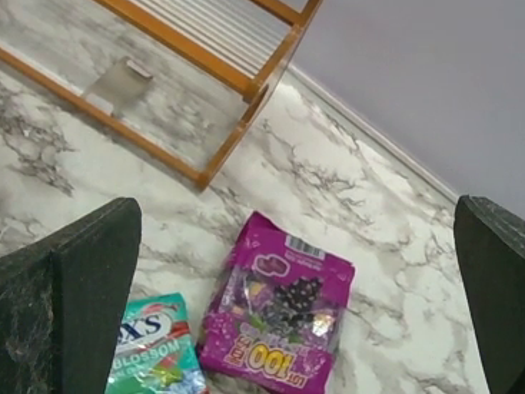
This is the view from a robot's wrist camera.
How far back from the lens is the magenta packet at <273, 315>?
561 mm
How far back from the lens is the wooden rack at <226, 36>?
620 mm
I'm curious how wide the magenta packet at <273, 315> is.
132 mm
